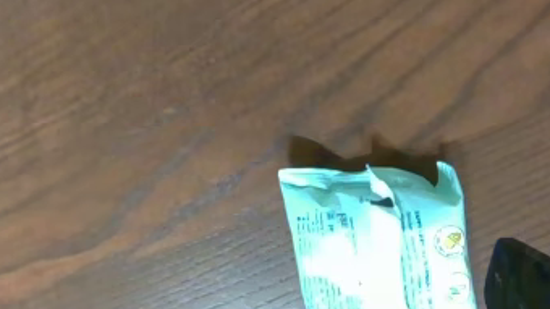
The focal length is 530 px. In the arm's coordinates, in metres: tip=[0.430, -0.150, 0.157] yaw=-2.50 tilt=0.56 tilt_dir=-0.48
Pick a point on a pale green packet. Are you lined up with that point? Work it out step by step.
Pale green packet: at (379, 227)
Going straight down, the gripper lands at: (295, 202)
Offset right in the image ≈ 0.035 m
Offset up in the image ≈ -0.009 m
Image right, in the arm's axes = (cos(yaw), sin(yaw)) = (cos(-2.50), sin(-2.50)) = (-0.801, -0.598)
Image up, in the arm's axes = (-sin(yaw), cos(yaw)) = (0.598, -0.801)
Move = offset right × image right + offset up × image up = 0.035 × (-0.801, -0.598) + (-0.009) × (0.598, -0.801) = (-0.033, -0.014) m
Goal = tip + move = (0.430, -0.150) + (-0.033, -0.014) = (0.397, -0.164) m
Distance to move = √((-0.033)² + (-0.014)²) = 0.036 m
Lined up (within 0.02 m)? 0.036 ≥ 0.02, so no
